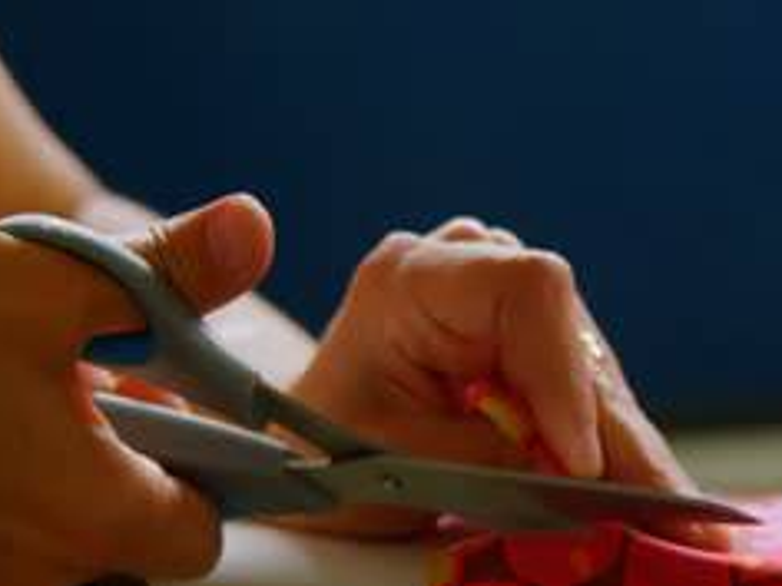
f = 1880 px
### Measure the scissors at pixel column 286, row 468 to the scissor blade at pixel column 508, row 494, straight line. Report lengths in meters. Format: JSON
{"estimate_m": 0.061}

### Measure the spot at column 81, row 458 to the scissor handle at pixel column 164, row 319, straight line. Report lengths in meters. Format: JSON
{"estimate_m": 0.039}

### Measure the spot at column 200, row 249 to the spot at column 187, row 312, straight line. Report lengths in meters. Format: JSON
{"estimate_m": 0.017}

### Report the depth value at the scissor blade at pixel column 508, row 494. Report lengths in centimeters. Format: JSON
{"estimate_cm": 47.7}

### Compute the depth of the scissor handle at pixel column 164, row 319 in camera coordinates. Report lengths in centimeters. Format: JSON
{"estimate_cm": 46.3}

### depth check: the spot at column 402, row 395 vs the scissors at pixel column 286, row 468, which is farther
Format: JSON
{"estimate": "spot at column 402, row 395"}

